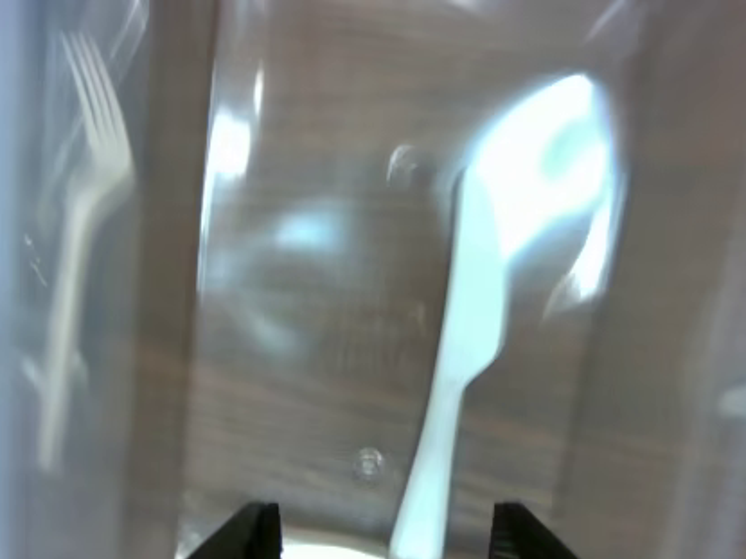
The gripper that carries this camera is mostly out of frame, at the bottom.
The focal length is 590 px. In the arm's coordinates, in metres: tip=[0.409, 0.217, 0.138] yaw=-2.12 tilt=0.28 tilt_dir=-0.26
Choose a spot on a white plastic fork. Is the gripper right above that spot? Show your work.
White plastic fork: pixel (101, 186)
Where the gripper would land: (403, 350)
Error right in the picture ≈ -0.119 m
Error up in the picture ≈ 0.064 m
Picture right, in the arm's axes = (cos(yaw), sin(yaw)) = (cos(-2.12), sin(-2.12)) = (-0.522, -0.853)
Picture up, in the arm's axes = (-sin(yaw), cos(yaw)) = (0.853, -0.522)
Move = error right × picture right + error up × picture up = -0.119 × (-0.522, -0.853) + 0.064 × (0.853, -0.522) = (0.117, 0.068) m
Goal = tip + move = (0.409, 0.217) + (0.117, 0.068) = (0.526, 0.285) m
Length of the move = √(0.117² + 0.068²) = 0.135 m
Lined up (within 0.02 m)? 0.135 ≥ 0.02, so no
